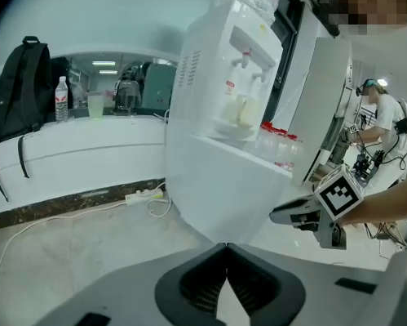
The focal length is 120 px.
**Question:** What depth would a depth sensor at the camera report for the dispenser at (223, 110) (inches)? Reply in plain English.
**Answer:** Along the camera's viewing axis, the dispenser at (223, 110) is 15.5in out.

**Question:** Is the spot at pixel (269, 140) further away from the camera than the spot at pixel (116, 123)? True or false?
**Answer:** True

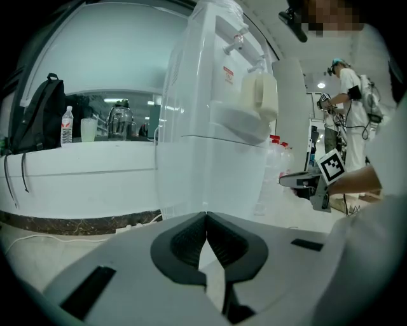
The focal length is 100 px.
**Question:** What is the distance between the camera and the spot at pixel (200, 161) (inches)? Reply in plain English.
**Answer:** The spot at pixel (200, 161) has a depth from the camera of 5.3in.

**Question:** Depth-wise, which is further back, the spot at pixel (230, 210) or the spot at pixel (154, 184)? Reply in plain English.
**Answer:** As for the spot at pixel (230, 210) and the spot at pixel (154, 184), the farther away is the spot at pixel (154, 184).

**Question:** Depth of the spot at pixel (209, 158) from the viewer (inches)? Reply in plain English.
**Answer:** Relative to the camera, the spot at pixel (209, 158) sits at a depth of 5.6in.

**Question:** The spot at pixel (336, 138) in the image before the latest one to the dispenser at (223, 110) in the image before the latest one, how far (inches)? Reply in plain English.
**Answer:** Measured in 3D, the distance from the spot at pixel (336, 138) in the image before the latest one to the dispenser at (223, 110) in the image before the latest one is 66.5in.

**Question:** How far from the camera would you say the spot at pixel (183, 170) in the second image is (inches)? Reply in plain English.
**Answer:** From where the picture was taken, the spot at pixel (183, 170) in the second image is about 5.8in away.

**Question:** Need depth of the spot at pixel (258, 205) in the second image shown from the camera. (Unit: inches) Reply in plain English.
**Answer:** The camera's distance to the spot at pixel (258, 205) in the second image shown comes out to 20.3in.

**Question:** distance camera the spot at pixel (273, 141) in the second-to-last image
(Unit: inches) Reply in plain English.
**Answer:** The camera sees the spot at pixel (273, 141) in the second-to-last image at a depth of 28.0in.

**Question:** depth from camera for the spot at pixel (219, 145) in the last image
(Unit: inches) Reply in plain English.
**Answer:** The image puts the spot at pixel (219, 145) in the last image at a depth of 5.9in.

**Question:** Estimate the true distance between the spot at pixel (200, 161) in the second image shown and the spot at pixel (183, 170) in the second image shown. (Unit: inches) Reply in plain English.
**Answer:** As the crow flies, the spot at pixel (200, 161) in the second image shown to the spot at pixel (183, 170) in the second image shown is 1.3in.

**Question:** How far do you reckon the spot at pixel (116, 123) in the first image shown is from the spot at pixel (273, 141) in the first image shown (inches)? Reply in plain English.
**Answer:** The estimated distance from the spot at pixel (273, 141) in the first image shown to the spot at pixel (116, 123) in the first image shown is 32.7in.

